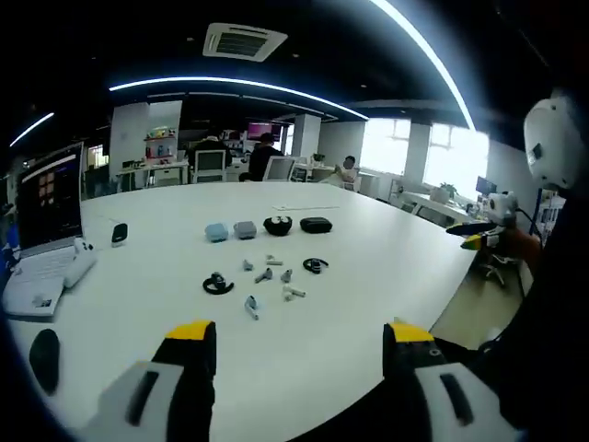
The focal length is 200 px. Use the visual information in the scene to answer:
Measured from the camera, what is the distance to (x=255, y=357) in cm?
17.3

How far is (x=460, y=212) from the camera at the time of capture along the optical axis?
5.444 feet

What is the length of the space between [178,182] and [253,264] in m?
2.837

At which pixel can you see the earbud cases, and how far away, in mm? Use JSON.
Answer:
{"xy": [243, 229], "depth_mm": 428}

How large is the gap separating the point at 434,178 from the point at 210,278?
195.76 inches

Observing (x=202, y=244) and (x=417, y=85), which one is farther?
(x=417, y=85)

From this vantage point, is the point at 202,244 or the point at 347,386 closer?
the point at 347,386

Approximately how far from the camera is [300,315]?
0.243 meters

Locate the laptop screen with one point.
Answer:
(51, 198)

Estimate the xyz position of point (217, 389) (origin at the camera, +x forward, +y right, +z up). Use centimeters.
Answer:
(12.8, -7.8, -15.0)

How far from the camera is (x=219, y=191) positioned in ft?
2.793

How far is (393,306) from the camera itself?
10.66 inches

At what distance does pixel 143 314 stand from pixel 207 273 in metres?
0.136

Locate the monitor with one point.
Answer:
[260, 130]

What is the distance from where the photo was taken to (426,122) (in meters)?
3.473

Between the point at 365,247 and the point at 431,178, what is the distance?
4642 millimetres

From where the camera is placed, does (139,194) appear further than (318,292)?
Yes

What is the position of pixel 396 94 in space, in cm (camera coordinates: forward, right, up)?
(299.1, 208.4, 294.7)

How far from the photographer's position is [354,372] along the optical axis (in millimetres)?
164

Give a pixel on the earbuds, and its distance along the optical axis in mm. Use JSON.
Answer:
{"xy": [267, 274], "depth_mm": 306}

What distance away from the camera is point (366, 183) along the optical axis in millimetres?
4687
